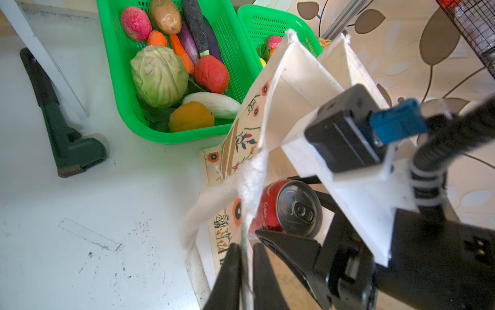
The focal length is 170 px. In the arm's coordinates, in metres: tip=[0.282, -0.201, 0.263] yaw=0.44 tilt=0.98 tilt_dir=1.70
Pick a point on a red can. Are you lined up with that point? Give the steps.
Red can: at (289, 210)
Going straight down, the gripper lands at: (185, 247)
Error right in the picture ≈ 0.067 m
Error up in the picture ≈ 0.032 m
Picture right, in the arm's axes = (cos(yaw), sin(yaw)) = (cos(0.44), sin(0.44)) = (0.905, 0.426)
Picture up, in the arm's axes = (-sin(yaw), cos(yaw)) = (-0.426, 0.905)
Move = error right · picture right + error up · picture up = 0.067 · (0.905, 0.426) + 0.032 · (-0.426, 0.905) = (0.047, 0.058) m
Goal = tip + move = (0.282, -0.201) + (0.047, 0.058) = (0.329, -0.143) m
Length of the move = √(0.047² + 0.058²) = 0.075 m
Lined up (within 0.02 m)? 0.075 ≥ 0.02, so no
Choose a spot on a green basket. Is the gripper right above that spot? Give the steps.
Green basket: at (121, 66)
Going straight down, the gripper lands at: (185, 247)
Error right in the picture ≈ -0.140 m
Error up in the picture ≈ 0.234 m
Picture right, in the arm's axes = (cos(yaw), sin(yaw)) = (cos(0.44), sin(0.44)) = (0.905, 0.426)
Picture up, in the arm's axes = (-sin(yaw), cos(yaw)) = (-0.426, 0.905)
Move = error right · picture right + error up · picture up = -0.140 · (0.905, 0.426) + 0.234 · (-0.426, 0.905) = (-0.226, 0.152) m
Goal = tip + move = (0.282, -0.201) + (-0.226, 0.152) = (0.056, -0.049) m
Length of the move = √((-0.226)² + 0.152²) = 0.272 m
Lined up (within 0.02 m)? 0.272 ≥ 0.02, so no
